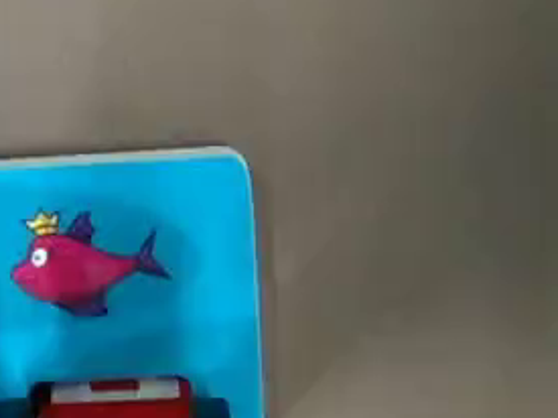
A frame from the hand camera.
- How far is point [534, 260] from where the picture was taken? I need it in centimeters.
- 16.8 cm
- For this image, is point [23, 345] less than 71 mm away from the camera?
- no
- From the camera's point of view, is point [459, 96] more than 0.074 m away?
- yes
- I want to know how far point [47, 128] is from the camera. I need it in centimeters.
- 14.9 cm
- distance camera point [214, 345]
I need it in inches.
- 6.5 in
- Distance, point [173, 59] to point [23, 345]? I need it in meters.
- 0.067 m
